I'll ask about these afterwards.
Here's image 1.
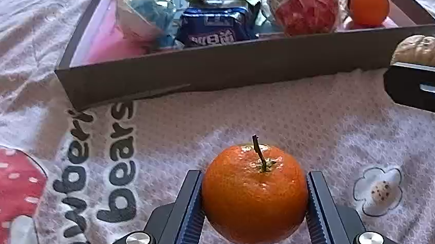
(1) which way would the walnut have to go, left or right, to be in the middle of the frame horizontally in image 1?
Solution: left
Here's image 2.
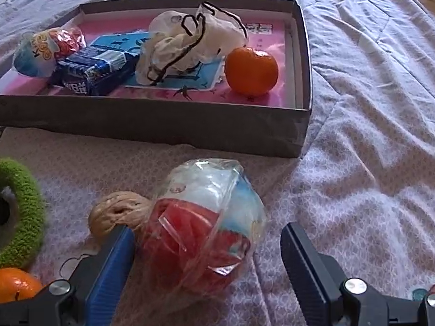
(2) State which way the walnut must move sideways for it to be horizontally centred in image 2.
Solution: right
